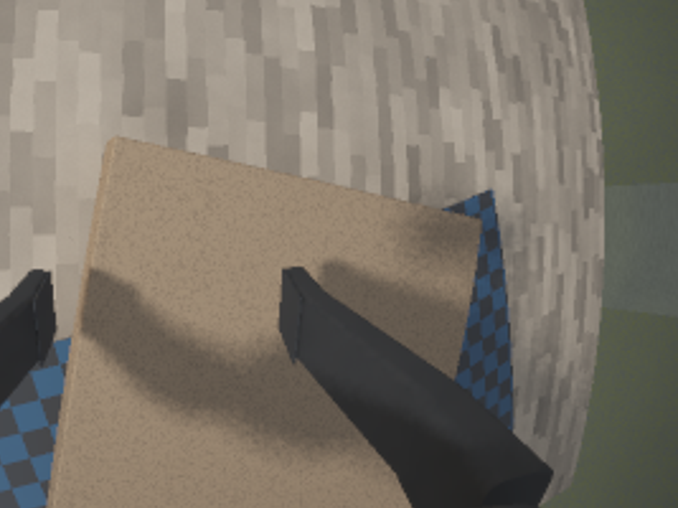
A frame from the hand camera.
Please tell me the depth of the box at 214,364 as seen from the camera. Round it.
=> 8 in
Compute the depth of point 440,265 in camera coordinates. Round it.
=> 10 in
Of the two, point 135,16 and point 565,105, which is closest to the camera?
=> point 135,16
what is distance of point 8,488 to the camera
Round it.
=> 7 in
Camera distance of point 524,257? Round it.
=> 13 in
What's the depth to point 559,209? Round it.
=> 14 in
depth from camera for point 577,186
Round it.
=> 15 in
